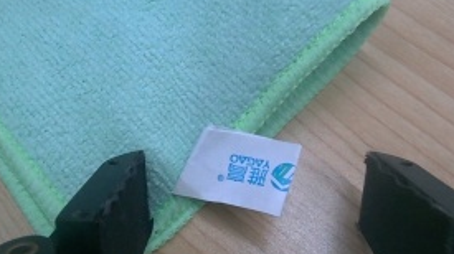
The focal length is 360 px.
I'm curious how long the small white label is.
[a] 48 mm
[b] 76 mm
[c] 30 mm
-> [c]
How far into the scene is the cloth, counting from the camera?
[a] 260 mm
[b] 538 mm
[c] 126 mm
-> [c]
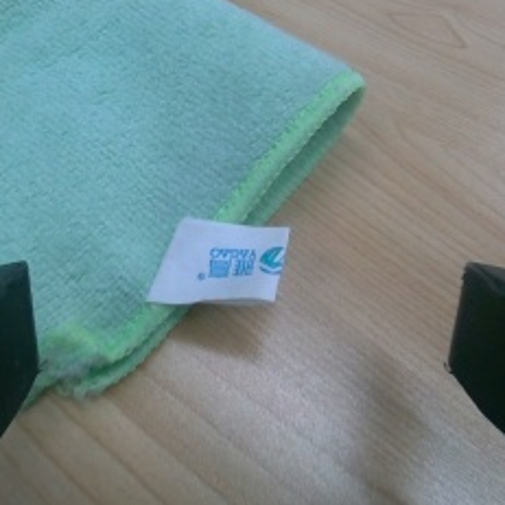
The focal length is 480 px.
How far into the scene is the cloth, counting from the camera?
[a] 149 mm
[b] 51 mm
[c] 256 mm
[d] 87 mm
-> [a]
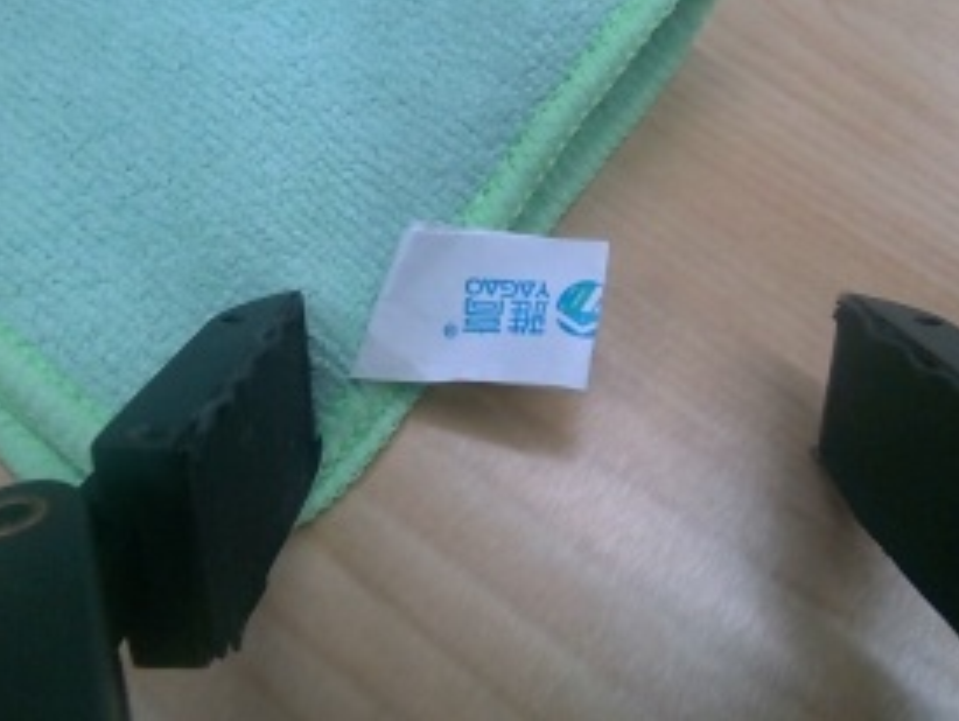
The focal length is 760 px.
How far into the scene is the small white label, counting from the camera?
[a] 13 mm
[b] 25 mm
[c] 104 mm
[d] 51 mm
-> [c]
